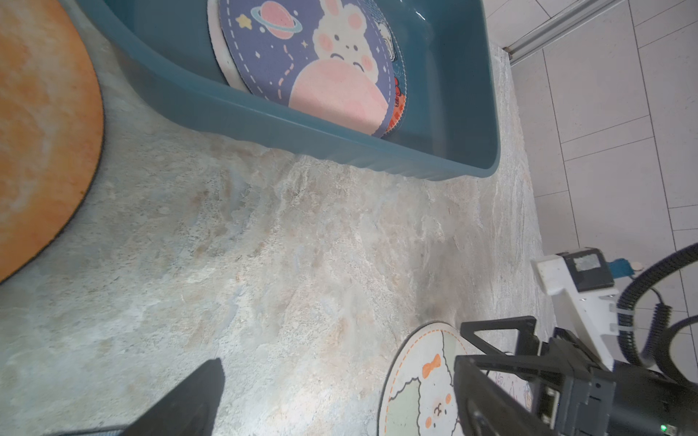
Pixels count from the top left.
<question>How far are the fingers' ends from the purple coaster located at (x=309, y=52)? [mm] Leave out the unit.</question>
<answer>225</answer>
